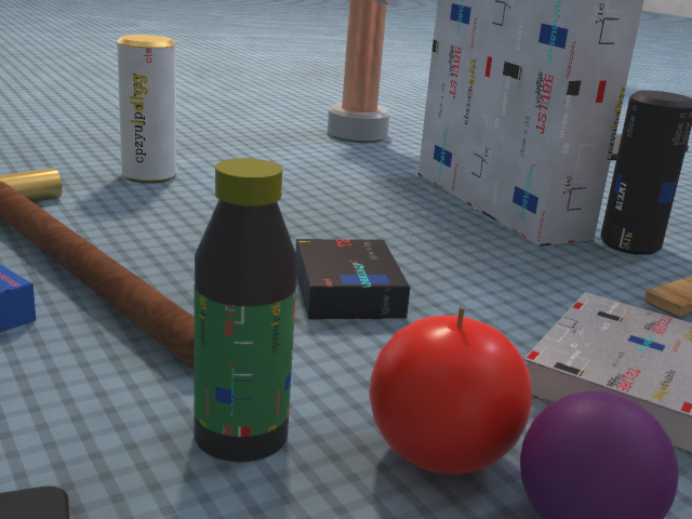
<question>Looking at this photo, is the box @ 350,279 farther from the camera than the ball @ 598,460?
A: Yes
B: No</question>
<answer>A</answer>
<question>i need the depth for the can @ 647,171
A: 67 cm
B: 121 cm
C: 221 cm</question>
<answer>A</answer>
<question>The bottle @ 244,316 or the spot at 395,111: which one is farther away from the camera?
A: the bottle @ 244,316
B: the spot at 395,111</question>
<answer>B</answer>
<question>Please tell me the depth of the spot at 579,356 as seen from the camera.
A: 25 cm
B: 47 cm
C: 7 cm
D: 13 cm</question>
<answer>B</answer>
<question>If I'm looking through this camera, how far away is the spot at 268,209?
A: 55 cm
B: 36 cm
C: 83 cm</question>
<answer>B</answer>
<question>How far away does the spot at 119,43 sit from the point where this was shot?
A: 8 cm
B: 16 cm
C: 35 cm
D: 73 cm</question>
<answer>D</answer>
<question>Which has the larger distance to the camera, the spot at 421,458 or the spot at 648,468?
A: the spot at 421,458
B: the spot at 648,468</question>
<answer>A</answer>
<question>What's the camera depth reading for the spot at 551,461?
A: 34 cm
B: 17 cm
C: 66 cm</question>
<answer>A</answer>
